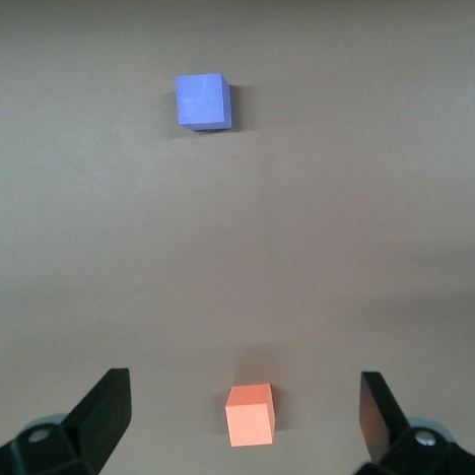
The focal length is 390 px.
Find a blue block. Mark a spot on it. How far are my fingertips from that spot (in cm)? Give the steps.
Where the fingertips would meet: pixel (248, 379), depth ≈ 16.4 cm
Blue block: pixel (203, 94), depth ≈ 49.7 cm
Forward = object depth - fingertip depth = 49.7 - 16.4 = 33.3 cm
Right of the fingertips ≈ -7.9 cm
Down from the fingertips ≈ -23.9 cm
Distance = √(forward² + right² + down²) = √(33.3² + (-7.9)² + (-23.9)²) = 41.7 cm
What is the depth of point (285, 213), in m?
0.569
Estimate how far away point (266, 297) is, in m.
0.589
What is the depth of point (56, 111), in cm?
56.4
